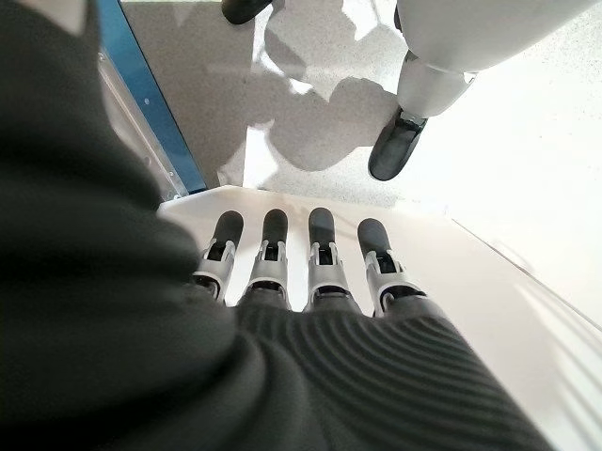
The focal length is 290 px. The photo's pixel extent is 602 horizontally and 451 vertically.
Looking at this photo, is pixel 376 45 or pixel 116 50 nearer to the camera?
pixel 116 50

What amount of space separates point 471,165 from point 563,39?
0.684 ft

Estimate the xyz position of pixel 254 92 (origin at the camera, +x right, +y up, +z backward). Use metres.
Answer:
(-0.050, 0.213, -0.553)

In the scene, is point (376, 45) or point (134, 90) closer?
point (134, 90)

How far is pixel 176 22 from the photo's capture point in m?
0.536

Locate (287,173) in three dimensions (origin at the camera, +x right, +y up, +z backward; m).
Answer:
(0.011, 0.069, -0.592)

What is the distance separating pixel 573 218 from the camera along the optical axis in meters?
0.520

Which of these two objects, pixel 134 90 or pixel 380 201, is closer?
pixel 134 90

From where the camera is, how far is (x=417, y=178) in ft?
1.812

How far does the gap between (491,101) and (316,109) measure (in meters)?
0.279

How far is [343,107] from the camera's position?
53.4 centimetres

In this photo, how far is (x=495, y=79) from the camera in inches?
19.10

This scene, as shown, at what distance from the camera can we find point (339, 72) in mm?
517

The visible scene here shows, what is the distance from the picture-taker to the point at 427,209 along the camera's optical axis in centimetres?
56.6

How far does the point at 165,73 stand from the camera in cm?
57.0

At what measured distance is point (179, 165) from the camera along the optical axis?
1.311 ft

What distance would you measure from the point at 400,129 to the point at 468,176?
0.159 m

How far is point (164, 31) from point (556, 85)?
25.47 inches

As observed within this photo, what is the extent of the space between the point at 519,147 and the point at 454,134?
0.101 metres

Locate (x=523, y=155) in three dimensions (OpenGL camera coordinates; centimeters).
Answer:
(40.0, 8.7, -51.0)

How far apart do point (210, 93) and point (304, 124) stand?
0.187 metres
